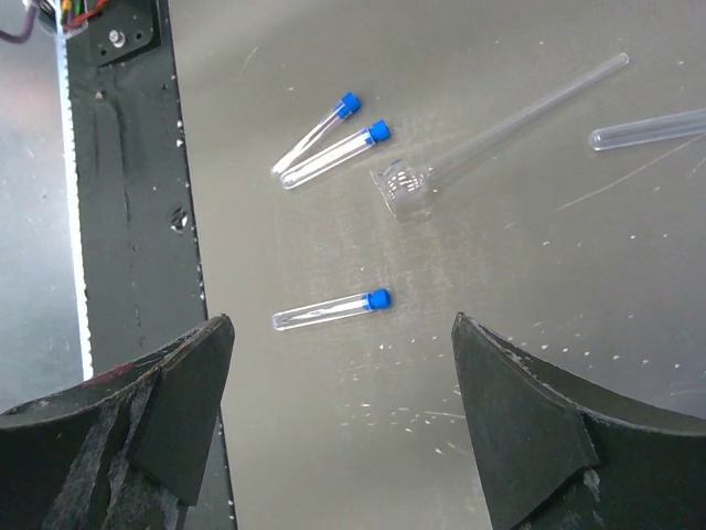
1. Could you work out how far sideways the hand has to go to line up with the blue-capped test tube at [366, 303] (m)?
0.013 to the right
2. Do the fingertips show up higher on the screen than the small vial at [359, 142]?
No
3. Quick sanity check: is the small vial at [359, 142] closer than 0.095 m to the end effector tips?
No
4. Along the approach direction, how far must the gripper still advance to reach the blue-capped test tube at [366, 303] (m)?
0.089
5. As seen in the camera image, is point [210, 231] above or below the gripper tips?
Above
